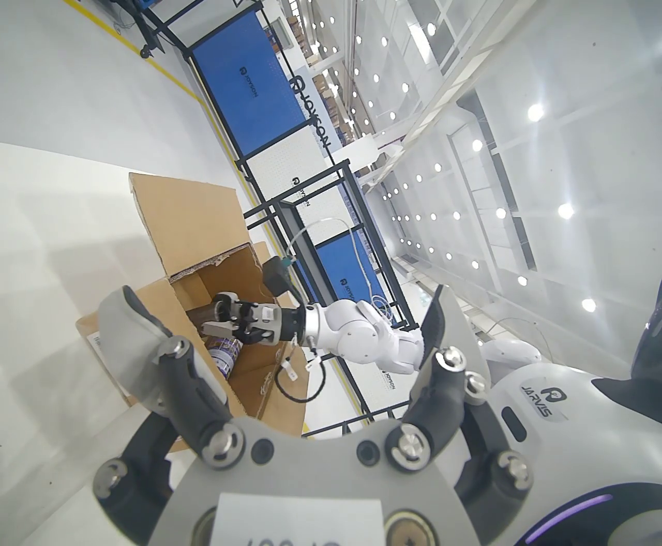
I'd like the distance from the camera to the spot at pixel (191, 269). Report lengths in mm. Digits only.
348

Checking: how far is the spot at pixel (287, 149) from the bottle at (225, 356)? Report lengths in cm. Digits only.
307.2

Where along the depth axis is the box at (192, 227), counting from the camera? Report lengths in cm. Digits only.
35.5

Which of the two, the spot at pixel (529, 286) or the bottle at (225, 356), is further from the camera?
spot at pixel (529, 286)

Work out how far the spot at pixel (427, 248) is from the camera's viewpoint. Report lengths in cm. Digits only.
644.7

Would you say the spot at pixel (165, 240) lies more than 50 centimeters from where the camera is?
no

